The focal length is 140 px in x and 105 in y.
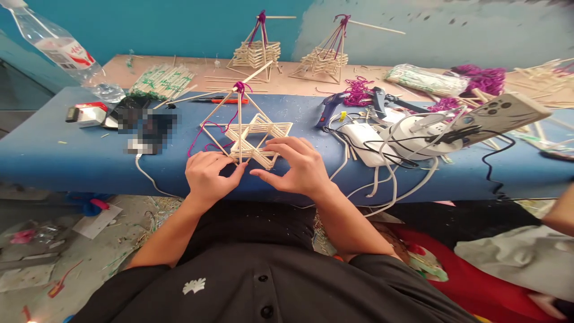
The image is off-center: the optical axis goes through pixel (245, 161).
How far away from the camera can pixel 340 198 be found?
0.257 metres

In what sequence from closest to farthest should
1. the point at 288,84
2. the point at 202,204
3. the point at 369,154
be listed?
the point at 202,204 < the point at 369,154 < the point at 288,84

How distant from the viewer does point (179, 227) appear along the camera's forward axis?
284mm

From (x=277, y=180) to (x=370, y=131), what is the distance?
1.036 ft

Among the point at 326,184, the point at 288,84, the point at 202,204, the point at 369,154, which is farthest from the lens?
the point at 288,84

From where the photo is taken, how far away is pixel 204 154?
28.2 cm

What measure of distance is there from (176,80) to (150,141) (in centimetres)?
30.3

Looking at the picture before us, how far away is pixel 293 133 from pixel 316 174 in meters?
0.192

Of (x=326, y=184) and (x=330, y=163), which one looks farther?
(x=330, y=163)

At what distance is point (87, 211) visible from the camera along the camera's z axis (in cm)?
112.1

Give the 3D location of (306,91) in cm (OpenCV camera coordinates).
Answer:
(20.4, -31.3, 48.5)

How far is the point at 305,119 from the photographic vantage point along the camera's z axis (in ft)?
1.331

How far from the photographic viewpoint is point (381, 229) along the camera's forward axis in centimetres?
85.7

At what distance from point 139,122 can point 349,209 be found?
52.8 cm

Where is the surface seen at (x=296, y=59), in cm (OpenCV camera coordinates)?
(21.9, -57.7, 62.0)

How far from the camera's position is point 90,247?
988 mm

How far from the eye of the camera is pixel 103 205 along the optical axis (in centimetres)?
100.3

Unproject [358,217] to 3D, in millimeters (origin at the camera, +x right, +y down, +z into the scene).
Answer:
(207, 136, 266)

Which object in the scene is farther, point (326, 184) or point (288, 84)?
point (288, 84)

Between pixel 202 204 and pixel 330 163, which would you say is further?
pixel 330 163

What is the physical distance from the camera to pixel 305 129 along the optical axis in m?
0.384

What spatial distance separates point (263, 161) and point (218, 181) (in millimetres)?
101

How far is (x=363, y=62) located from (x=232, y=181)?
855mm
